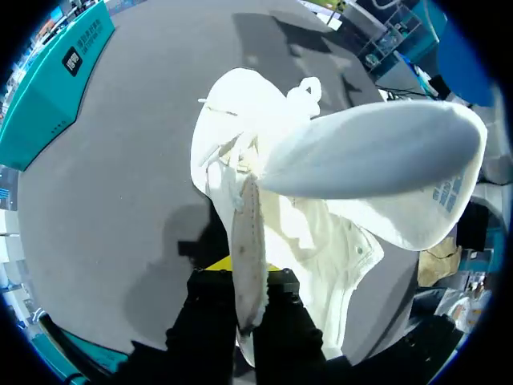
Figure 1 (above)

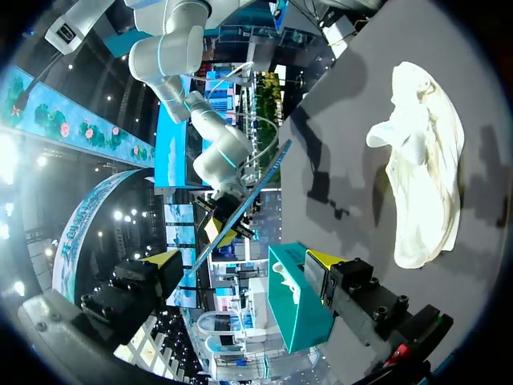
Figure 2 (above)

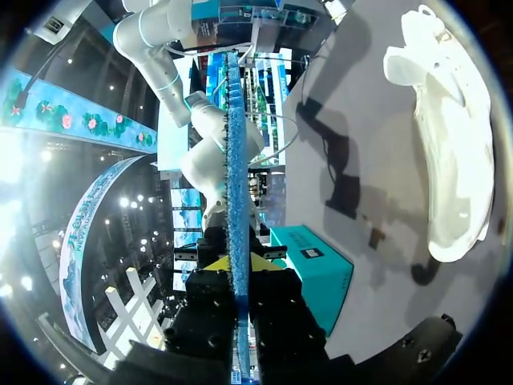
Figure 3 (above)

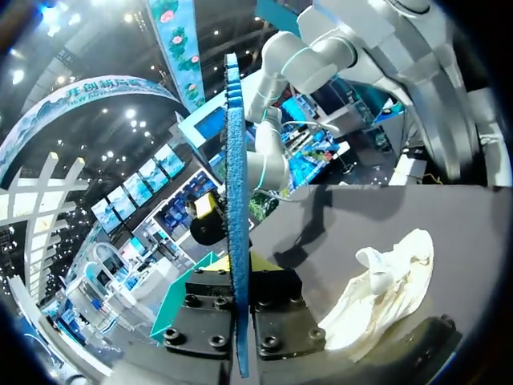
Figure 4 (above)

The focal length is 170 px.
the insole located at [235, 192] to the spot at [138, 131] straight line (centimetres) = 687
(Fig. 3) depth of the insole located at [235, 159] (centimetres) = 7
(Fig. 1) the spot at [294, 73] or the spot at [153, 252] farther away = spot at [294, 73]
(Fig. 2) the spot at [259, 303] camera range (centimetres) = 436
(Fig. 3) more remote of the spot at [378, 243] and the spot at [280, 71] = spot at [280, 71]
